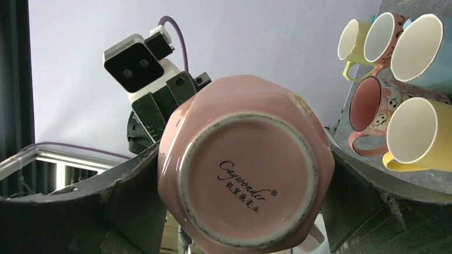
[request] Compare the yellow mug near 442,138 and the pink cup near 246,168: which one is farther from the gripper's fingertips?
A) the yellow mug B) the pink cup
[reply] A
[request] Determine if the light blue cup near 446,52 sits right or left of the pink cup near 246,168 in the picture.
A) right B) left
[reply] A
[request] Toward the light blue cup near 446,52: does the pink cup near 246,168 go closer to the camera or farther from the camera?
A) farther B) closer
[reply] A
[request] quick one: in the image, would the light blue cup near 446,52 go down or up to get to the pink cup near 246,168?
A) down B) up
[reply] A
